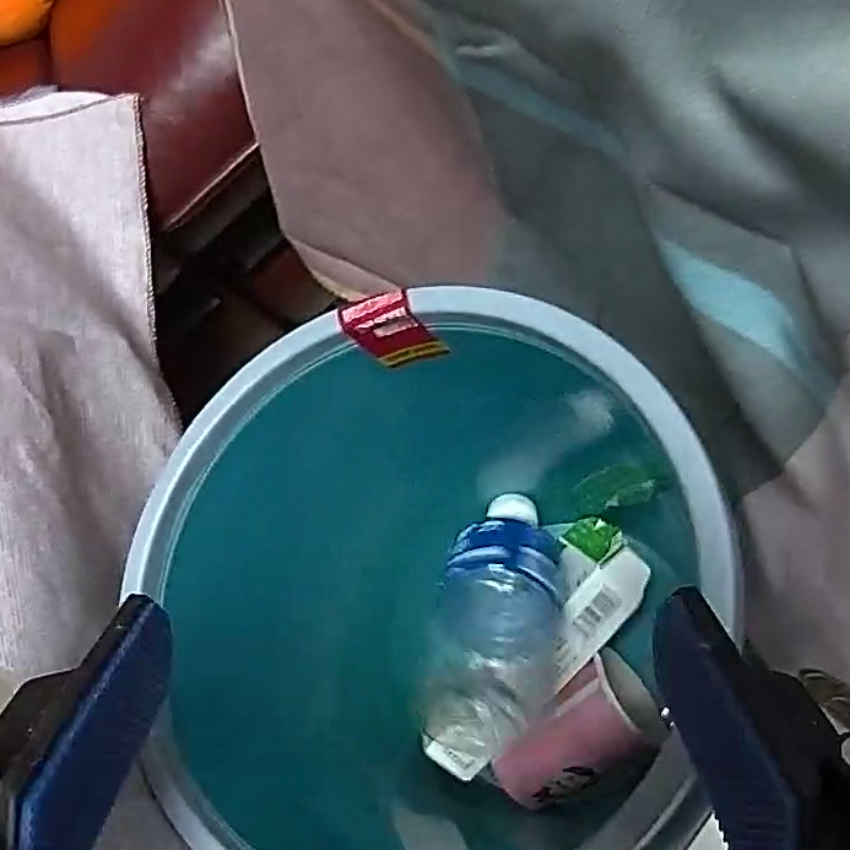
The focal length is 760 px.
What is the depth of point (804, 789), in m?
0.066
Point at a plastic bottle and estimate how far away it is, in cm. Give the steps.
Location: (497, 627)
Opposite edges: (436, 628), (556, 647)
Size in pixels = √((556 − 436)² + (647 − 628)²) = 121 px
Physical size ≈ 6.6 cm
Distance from the camera = focal length × physical size ÷ size in pixels = 760 × 6.6 ÷ 121 = 41.5 cm
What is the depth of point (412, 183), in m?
0.320
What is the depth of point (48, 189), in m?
0.471
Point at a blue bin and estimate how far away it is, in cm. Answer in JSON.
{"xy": [299, 523], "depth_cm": 35.4}
